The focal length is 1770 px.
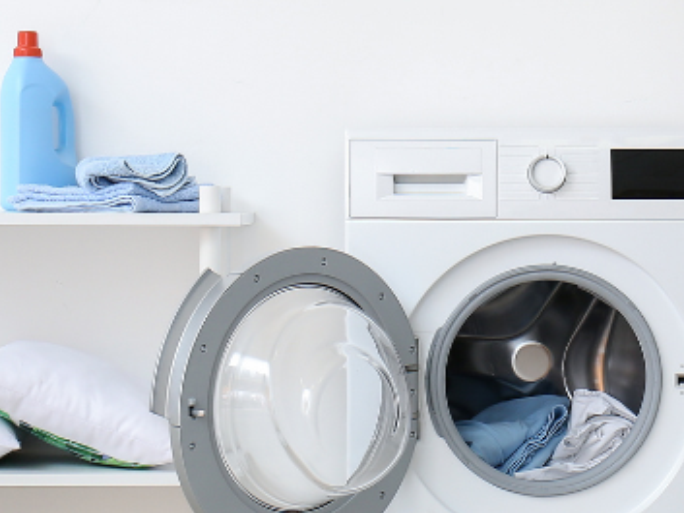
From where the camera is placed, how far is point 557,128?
2.76 m

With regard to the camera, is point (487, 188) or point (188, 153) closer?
point (487, 188)

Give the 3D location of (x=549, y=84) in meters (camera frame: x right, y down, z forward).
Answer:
(0.35, -0.29, 2.97)

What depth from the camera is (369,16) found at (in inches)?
118

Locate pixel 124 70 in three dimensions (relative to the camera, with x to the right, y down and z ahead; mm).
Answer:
(-348, -304, 3030)

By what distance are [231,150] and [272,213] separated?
0.12m

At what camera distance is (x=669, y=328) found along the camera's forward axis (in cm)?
255

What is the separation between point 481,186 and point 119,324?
76 cm

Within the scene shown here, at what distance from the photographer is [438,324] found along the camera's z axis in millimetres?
2564

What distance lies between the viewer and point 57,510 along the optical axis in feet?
10.0

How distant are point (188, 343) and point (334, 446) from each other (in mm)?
323

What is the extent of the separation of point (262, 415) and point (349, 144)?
1.40ft

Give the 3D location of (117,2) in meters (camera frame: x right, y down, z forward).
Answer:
(-0.36, -0.41, 3.03)

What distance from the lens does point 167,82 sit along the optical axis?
303cm

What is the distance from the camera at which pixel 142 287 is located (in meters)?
3.02

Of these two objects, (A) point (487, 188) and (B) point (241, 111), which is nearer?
(A) point (487, 188)

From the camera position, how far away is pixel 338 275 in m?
2.46

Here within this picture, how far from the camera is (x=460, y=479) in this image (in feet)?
8.38

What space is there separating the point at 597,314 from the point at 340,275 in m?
0.44

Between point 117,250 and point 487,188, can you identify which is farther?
point 117,250
